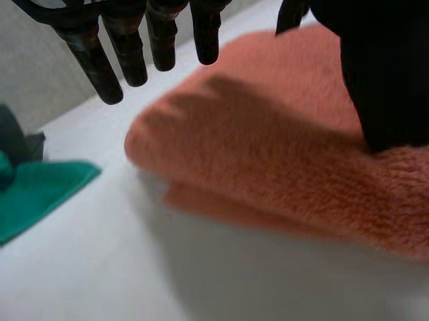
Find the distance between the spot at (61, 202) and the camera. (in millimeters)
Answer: 232 millimeters
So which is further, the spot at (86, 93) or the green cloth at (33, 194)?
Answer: the spot at (86, 93)
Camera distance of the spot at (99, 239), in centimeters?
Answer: 18.0 centimeters
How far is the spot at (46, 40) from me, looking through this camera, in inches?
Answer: 21.3 inches
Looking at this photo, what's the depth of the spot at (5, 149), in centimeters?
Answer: 27.4 centimeters
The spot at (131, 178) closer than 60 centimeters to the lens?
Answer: yes
